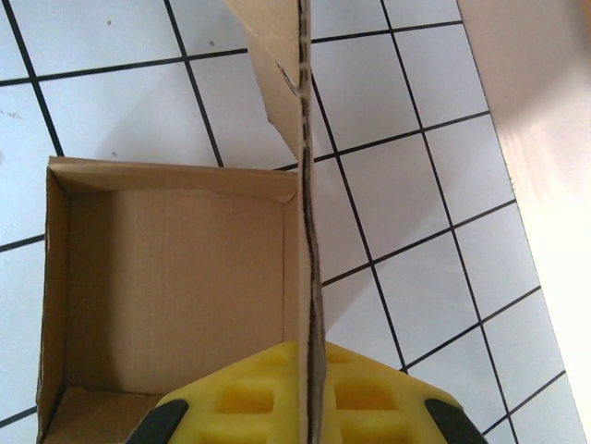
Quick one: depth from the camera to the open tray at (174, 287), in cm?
That's 25.5 cm.
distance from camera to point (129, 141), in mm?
I'd estimate 254 mm.
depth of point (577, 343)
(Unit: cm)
Looks like 38.3 cm.
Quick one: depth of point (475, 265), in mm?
Point (475, 265) sits about 365 mm away.
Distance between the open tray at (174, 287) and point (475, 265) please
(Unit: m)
roughly 0.287 m
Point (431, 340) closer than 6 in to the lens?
No.
